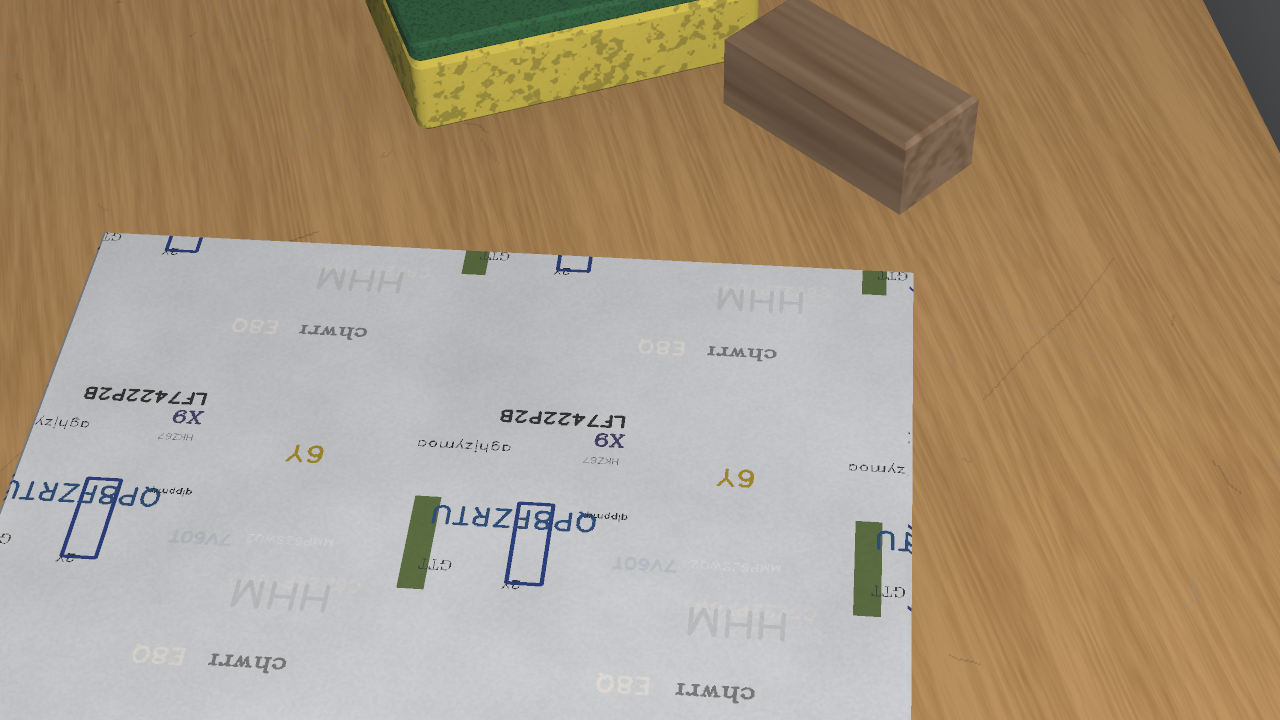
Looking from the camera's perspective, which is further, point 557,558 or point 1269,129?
point 1269,129

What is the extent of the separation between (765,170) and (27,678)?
0.260 m

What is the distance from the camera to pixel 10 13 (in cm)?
63.7

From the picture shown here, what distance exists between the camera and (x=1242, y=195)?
1.889 feet

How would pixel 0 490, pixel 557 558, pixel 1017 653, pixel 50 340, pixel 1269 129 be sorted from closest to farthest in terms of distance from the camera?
pixel 557 558 < pixel 1017 653 < pixel 0 490 < pixel 50 340 < pixel 1269 129

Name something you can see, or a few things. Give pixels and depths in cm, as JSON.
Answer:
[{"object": "block", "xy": [850, 103], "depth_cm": 56.6}]

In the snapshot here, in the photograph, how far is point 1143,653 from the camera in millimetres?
475

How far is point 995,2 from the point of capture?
634mm

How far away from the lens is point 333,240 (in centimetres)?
56.9

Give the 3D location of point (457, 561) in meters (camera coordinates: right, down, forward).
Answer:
(-0.033, 0.037, 0.410)

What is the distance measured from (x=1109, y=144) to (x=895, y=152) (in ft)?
0.223

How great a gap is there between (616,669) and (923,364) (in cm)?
16.8

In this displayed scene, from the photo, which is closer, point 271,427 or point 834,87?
point 271,427

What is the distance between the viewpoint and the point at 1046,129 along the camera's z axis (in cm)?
59.5

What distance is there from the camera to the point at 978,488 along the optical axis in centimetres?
50.8

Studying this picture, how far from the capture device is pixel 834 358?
445 millimetres

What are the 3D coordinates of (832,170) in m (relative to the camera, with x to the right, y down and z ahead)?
(0.050, -0.049, 0.582)

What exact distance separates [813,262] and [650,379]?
5.08 inches
